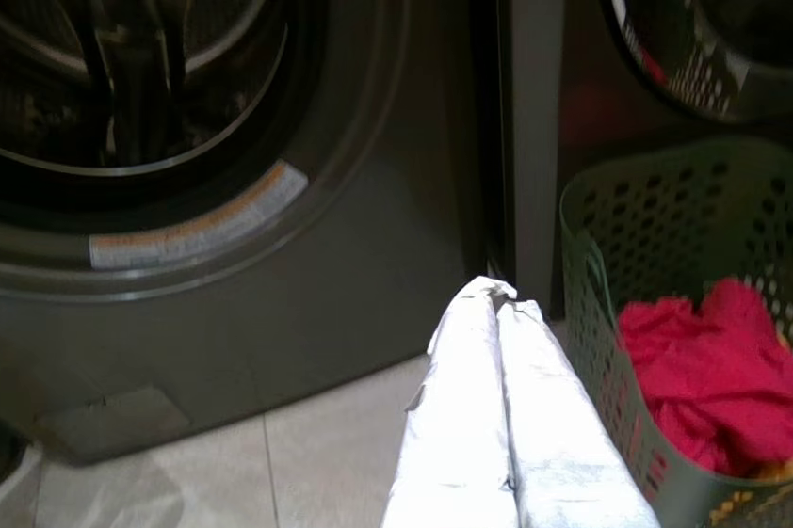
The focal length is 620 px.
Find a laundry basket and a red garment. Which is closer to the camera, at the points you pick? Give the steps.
Laundry basket: at (690, 215), depth ≈ 75.0 cm
Red garment: at (724, 379), depth ≈ 61.9 cm
Depths: 61.9 < 75.0
Closer to the camera: red garment
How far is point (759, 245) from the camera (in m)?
0.731
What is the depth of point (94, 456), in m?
0.846
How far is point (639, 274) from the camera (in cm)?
80.9
